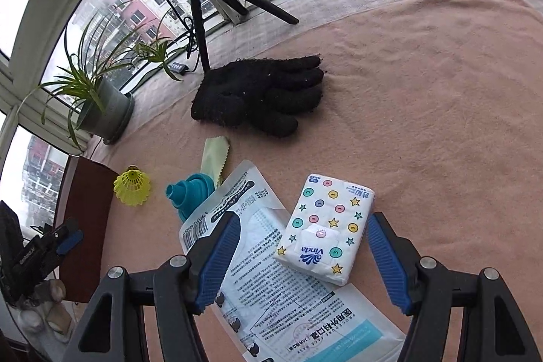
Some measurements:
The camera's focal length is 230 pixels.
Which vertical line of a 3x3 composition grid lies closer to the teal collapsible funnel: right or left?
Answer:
left
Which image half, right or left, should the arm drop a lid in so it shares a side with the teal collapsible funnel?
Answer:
left
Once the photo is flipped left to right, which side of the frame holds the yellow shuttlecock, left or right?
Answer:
right
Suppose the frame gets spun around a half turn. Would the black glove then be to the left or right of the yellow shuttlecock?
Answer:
left
